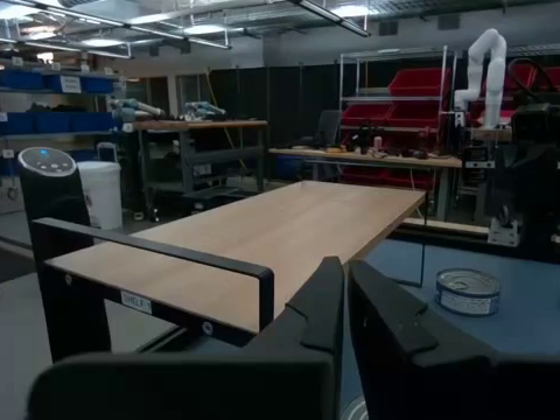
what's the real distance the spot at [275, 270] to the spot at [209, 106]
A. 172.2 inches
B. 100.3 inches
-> A
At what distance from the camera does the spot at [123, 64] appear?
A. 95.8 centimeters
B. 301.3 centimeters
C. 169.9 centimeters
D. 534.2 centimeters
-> D
